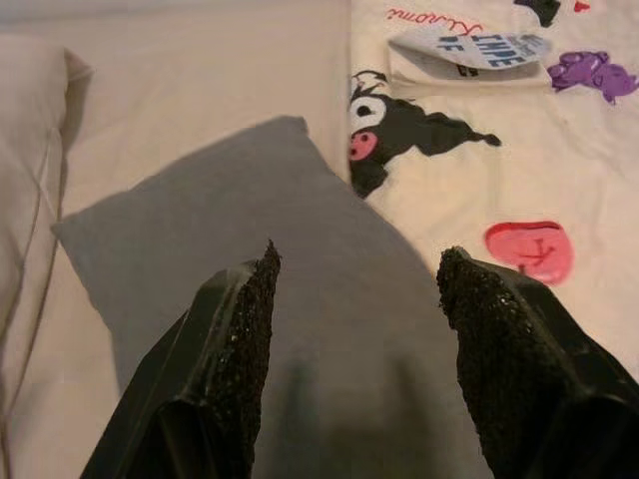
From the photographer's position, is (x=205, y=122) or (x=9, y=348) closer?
(x=9, y=348)

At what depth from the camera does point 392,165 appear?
453 mm

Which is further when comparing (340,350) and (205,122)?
(205,122)

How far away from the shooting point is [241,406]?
71 millimetres

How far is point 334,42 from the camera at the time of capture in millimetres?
698

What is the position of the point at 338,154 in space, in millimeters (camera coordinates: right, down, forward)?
(24, -103, 511)

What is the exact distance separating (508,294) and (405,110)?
0.469 m

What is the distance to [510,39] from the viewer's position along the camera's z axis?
0.571m

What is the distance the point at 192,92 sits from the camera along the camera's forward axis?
65.1cm

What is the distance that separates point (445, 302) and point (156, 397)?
76mm

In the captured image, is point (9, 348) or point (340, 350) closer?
point (340, 350)

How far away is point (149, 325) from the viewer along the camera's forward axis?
283mm

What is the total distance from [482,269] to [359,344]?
150mm

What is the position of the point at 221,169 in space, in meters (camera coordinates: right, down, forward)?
(-0.092, -0.061, 0.372)

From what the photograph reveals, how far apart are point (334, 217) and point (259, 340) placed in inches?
8.62

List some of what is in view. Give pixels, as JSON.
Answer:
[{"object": "grey pillow", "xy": [261, 240]}]

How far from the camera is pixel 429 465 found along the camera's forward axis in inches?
7.83

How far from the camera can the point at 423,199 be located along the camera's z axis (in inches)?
16.22
